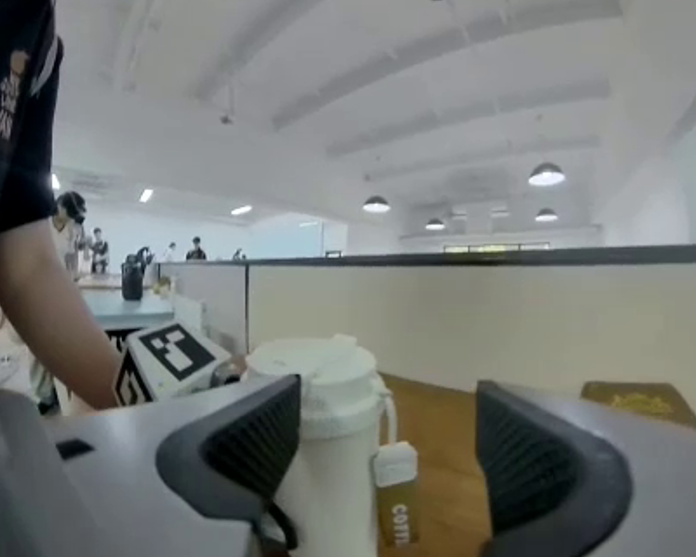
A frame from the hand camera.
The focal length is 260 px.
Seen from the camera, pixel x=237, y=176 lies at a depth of 458.5 cm.
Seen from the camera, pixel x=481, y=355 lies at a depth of 46.9 cm.
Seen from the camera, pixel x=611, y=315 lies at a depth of 30.9 cm.
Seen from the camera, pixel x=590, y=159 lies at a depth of 340.9 cm.
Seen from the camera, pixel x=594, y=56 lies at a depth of 163.2 cm.
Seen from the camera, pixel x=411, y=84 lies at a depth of 304.9 cm.
